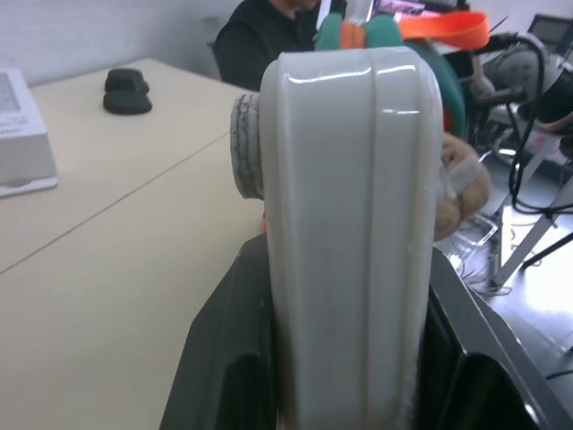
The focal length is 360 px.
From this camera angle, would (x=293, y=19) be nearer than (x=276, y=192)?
No

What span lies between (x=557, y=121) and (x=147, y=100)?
0.602 metres

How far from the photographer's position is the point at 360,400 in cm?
6.2

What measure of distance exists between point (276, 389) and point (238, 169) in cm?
4.0

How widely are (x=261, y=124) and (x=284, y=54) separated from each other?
14 millimetres

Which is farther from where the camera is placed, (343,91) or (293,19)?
(293,19)

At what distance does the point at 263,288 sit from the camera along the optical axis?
6.6 cm

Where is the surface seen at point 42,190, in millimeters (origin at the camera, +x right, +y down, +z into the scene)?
(-284, -29, 418)

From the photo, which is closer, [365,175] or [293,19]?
[365,175]

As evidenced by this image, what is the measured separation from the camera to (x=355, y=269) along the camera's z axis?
5.9 centimetres

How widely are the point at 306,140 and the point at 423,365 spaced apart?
43 mm

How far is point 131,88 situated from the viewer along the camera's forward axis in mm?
658

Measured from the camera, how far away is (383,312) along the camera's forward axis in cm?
5.9

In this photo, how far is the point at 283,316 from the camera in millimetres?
62

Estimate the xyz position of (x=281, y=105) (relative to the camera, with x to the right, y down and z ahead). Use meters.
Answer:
(-0.001, -0.018, 0.058)

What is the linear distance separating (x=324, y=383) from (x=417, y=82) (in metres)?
0.054

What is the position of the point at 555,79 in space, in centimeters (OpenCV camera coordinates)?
(27.9, -14.1, 37.0)

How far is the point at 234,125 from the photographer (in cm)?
6.8

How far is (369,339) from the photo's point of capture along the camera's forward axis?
0.060 m

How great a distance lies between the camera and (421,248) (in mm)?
59
